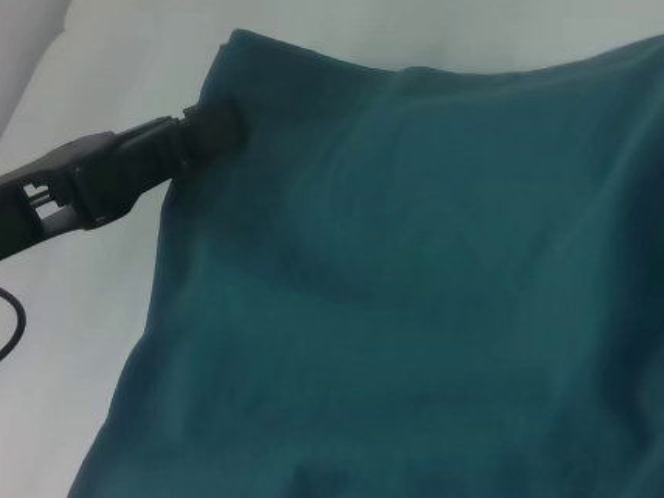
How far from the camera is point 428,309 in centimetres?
32.0

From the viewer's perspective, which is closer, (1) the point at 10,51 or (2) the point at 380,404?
(2) the point at 380,404

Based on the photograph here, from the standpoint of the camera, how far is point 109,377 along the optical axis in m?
0.482

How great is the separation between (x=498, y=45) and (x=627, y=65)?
80 mm

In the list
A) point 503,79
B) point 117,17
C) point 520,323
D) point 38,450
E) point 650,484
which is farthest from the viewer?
point 117,17

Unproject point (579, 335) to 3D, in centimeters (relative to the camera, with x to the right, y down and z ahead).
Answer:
(7.1, 2.5, 26.5)

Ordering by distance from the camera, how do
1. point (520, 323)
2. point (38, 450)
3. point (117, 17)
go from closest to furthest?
point (520, 323), point (38, 450), point (117, 17)

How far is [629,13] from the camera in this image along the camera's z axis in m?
0.331

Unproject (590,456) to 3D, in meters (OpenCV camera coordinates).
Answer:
(0.068, 0.055, 0.246)

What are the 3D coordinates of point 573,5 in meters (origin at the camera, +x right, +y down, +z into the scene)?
(0.091, -0.092, 0.355)

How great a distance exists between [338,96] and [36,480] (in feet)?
0.830

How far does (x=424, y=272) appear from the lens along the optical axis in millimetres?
330

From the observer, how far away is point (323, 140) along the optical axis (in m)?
0.401

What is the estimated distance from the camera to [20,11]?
832 millimetres

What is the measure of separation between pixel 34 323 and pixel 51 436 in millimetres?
102

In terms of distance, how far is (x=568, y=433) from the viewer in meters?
0.253

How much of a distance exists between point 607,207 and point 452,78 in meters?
0.117

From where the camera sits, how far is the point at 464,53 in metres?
0.390

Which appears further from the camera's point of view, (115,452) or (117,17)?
(117,17)

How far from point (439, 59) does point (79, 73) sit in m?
0.408

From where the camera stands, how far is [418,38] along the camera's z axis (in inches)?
16.55

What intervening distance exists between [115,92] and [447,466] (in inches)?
17.95
